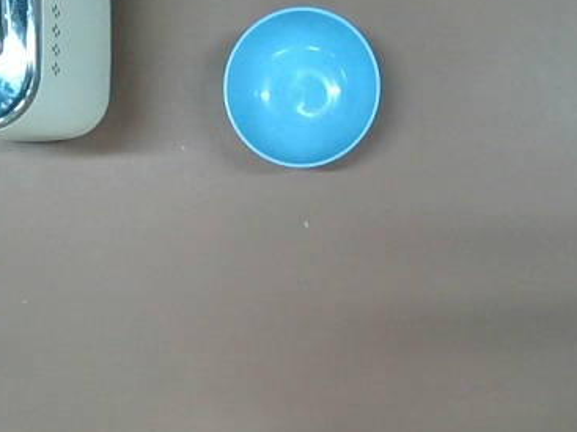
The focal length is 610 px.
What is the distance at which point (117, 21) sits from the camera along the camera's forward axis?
23.08 inches

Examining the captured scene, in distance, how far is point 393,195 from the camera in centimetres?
59.4

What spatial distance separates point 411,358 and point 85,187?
14.40 inches

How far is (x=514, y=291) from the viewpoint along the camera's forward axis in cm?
59.7

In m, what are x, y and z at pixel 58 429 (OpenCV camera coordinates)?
(-0.242, 0.225, 0.625)

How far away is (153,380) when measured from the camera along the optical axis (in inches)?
24.29

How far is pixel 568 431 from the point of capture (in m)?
0.609

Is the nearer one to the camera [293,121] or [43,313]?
[293,121]

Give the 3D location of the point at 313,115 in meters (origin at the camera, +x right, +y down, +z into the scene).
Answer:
(0.023, -0.092, 0.570)

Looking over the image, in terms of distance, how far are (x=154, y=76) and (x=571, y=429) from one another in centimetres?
54.7

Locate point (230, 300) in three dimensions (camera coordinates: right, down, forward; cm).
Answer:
(-5.8, 8.6, 60.7)

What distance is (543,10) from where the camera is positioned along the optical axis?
573mm

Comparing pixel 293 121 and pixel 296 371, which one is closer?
pixel 293 121

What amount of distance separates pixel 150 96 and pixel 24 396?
0.336 meters

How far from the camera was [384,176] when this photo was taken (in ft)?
1.944

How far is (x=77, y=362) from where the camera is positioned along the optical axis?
618 mm

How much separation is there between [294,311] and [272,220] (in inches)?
3.70

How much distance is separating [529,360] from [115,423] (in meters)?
0.430

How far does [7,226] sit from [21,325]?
10.2 centimetres

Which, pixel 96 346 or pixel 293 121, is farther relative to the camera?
pixel 96 346

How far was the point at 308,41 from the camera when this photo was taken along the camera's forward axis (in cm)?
56.1
